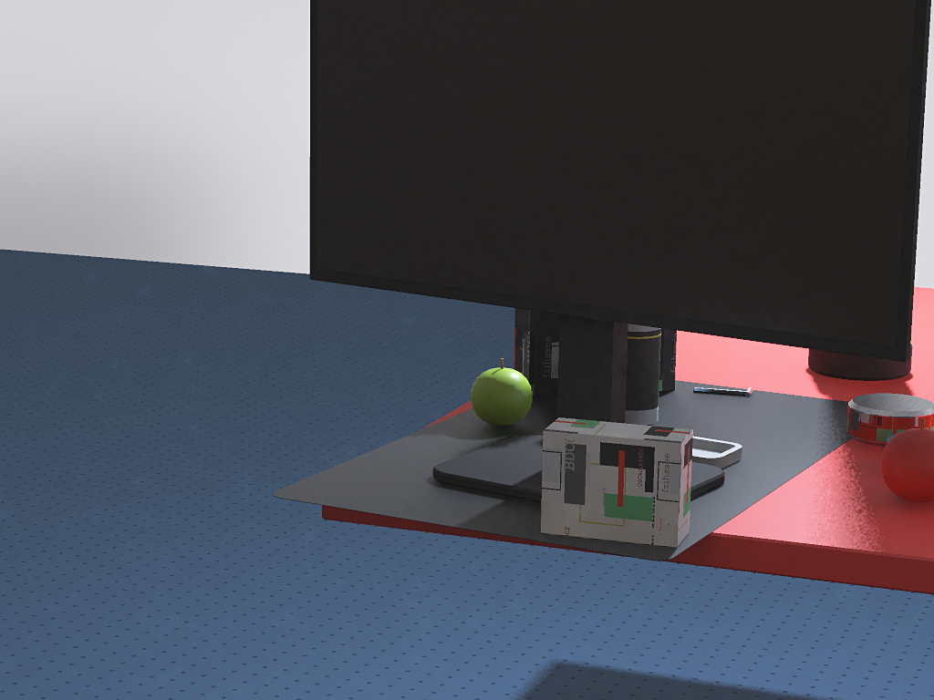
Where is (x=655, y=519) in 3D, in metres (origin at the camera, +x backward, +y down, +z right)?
(-1.657, 0.133, 0.148)

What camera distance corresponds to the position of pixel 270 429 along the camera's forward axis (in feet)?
16.055

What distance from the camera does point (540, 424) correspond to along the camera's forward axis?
2.052m

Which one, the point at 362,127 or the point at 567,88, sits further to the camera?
the point at 362,127

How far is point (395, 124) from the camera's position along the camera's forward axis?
189.8 centimetres

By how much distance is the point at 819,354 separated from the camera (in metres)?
2.291

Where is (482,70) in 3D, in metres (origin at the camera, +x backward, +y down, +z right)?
(-1.836, -0.244, 0.013)

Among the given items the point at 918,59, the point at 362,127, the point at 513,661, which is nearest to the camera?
the point at 918,59

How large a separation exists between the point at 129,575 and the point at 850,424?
2.076 metres

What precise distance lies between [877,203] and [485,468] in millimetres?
426

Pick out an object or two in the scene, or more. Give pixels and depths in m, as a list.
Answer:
- hex key (723, 391): 2.189 m
- box (617, 481): 1.661 m

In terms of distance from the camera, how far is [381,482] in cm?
183.3

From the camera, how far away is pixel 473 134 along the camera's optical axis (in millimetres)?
1851

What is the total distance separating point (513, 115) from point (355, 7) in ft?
0.632

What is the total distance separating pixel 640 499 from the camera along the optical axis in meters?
1.658

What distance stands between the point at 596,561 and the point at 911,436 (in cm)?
218.2

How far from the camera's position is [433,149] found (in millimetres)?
1878

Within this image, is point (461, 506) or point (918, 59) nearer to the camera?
point (918, 59)
